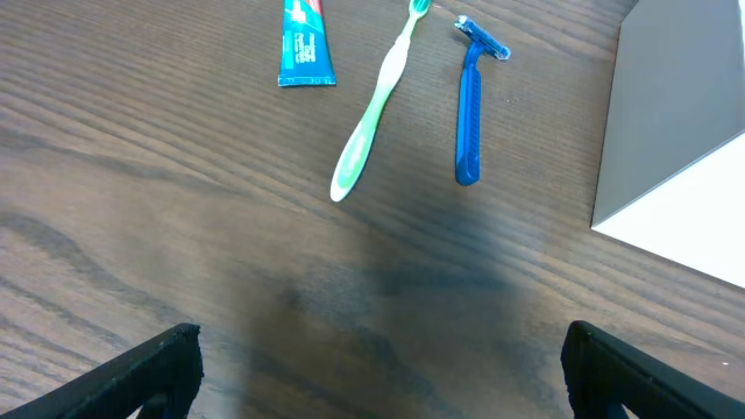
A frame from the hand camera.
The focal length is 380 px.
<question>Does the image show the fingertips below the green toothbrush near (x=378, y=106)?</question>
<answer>yes</answer>
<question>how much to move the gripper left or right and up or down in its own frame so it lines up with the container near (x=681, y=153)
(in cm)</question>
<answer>12.5 cm right, 2.6 cm up</answer>
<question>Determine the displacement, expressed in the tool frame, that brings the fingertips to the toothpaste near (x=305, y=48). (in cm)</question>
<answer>4.4 cm left, 5.9 cm up, 18.8 cm forward</answer>
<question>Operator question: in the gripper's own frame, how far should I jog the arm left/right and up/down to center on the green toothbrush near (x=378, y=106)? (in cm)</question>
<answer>0.3 cm right, 2.8 cm up</answer>
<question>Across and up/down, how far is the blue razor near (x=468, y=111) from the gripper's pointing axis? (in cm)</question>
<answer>5.8 cm right, 2.4 cm up</answer>
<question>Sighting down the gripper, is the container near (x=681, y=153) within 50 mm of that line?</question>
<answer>no</answer>
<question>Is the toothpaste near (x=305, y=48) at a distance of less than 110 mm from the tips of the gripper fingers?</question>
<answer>no</answer>
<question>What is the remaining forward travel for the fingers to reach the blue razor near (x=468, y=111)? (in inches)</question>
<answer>6.5 in</answer>
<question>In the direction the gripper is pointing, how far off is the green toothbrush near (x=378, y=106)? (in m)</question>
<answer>0.164 m</answer>
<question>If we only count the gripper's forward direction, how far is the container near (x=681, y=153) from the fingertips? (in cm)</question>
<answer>7.6 cm</answer>
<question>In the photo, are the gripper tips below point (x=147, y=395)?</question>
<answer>no</answer>
